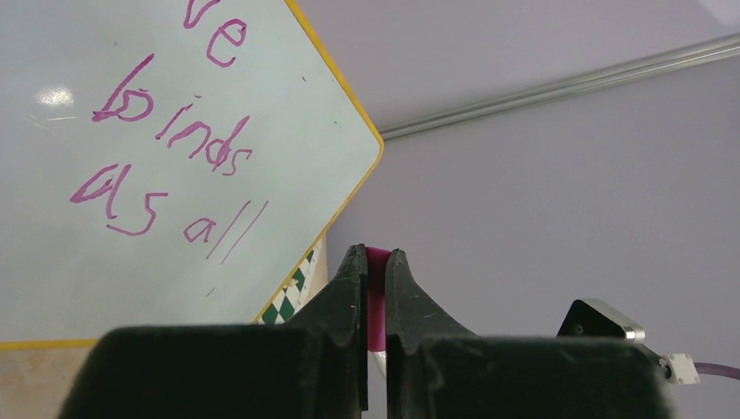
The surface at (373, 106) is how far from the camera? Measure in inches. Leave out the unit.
32.8
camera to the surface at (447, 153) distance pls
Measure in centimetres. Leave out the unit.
86.4
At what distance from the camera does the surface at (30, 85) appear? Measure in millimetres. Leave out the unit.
167
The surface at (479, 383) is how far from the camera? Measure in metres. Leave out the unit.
0.038
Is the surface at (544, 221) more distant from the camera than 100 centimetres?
No.
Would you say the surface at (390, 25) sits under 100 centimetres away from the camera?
Yes.
